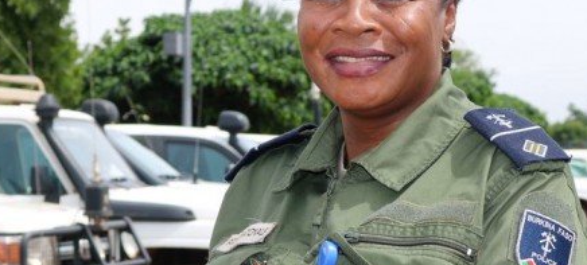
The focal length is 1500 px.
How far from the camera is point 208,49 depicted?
1282 inches

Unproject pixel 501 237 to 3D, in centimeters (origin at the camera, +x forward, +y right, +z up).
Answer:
(189, 26, -13)

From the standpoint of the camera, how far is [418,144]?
2.08m

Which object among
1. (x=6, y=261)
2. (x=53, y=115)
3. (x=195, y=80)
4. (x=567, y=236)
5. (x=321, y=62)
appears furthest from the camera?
(x=195, y=80)

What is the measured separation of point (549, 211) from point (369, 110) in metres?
0.38

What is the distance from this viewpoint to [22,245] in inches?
327

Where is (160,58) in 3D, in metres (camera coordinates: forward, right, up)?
(31.36, -2.77, 1.55)

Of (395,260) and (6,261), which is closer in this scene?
(395,260)

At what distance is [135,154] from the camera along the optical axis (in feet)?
38.2

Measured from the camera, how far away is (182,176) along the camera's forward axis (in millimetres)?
11904

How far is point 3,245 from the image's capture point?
8.36 metres

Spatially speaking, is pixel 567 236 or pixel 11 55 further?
pixel 11 55

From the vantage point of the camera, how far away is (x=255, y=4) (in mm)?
38822

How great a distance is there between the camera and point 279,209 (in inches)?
88.0

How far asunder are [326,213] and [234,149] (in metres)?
11.3

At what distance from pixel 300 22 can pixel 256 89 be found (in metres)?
28.9

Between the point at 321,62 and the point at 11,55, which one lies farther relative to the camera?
the point at 11,55

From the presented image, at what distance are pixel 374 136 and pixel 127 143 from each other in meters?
9.66

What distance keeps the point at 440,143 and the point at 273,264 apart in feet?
0.94

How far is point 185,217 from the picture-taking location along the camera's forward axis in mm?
10255

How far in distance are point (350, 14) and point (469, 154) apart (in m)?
0.27

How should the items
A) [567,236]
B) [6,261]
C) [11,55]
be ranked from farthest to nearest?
[11,55] > [6,261] > [567,236]

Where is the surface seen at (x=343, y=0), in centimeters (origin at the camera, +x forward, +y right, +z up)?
(217, 7, 19)
